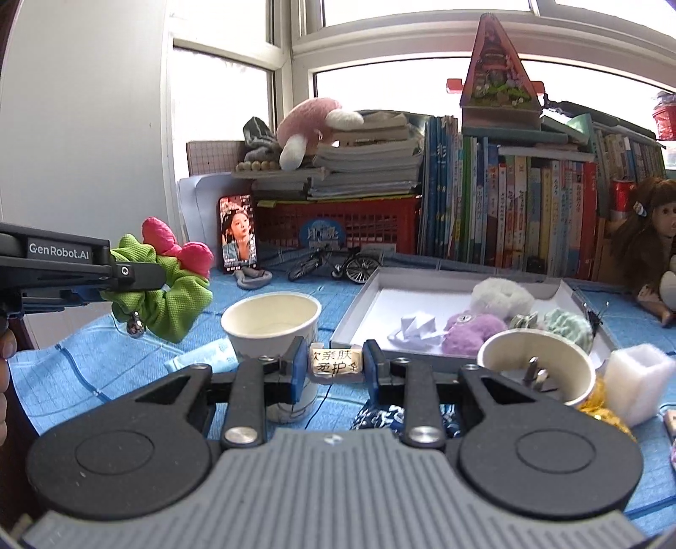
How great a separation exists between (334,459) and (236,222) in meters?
0.630

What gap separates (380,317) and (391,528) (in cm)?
37.1

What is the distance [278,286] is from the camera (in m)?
0.520

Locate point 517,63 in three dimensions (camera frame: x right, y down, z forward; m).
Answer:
(0.387, -0.438, 0.477)

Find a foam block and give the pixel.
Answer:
(638, 376)

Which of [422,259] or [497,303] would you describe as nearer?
[497,303]

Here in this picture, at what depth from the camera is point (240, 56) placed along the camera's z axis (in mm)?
621

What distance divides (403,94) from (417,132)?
0.881 ft

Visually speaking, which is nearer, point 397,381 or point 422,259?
point 397,381

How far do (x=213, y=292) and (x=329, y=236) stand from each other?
10.10 inches

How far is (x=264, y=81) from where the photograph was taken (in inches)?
29.71

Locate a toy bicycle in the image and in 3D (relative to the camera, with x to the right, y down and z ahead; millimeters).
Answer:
(334, 262), at (-1, -14, 583)

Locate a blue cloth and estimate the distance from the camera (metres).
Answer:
(85, 359), 0.287 metres

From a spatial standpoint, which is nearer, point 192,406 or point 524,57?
point 192,406

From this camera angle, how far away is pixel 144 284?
17.3 cm

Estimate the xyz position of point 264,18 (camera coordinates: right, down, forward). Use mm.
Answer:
(-207, -737, 689)

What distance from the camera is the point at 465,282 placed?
17.78 inches

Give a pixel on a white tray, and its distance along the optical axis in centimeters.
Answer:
(363, 296), 41.2 centimeters

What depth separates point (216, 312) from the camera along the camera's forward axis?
0.440m

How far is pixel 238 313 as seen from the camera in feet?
0.810

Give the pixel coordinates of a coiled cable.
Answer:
(254, 279)

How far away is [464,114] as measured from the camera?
0.517 metres
